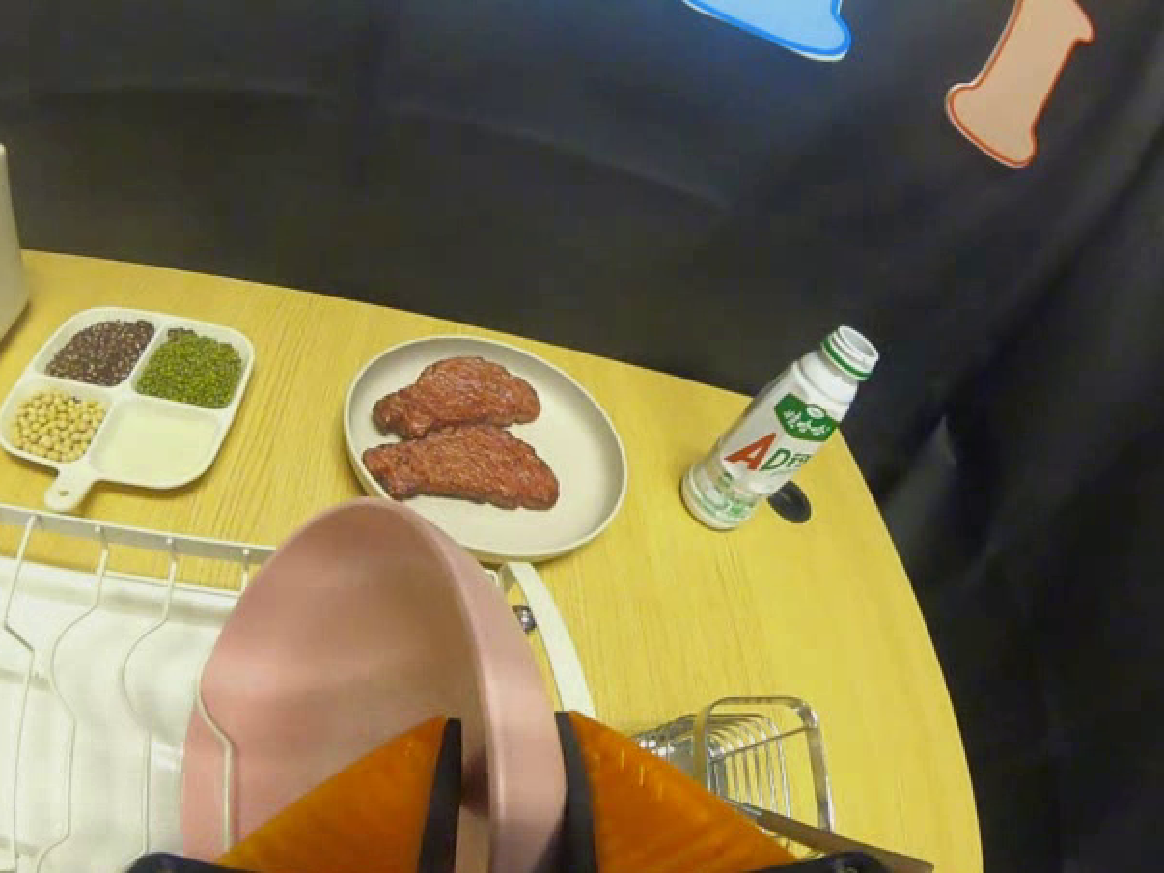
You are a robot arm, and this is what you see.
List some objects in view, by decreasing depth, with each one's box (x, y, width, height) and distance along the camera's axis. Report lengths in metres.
round white plate: [344, 336, 283, 226], 0.479 m
brown fried meat: [373, 355, 167, 83], 0.452 m
brown fried meat: [363, 423, 195, 87], 0.413 m
white bottle: [681, 326, 197, 203], 0.385 m
metal wire basket: [635, 695, 199, 136], 0.347 m

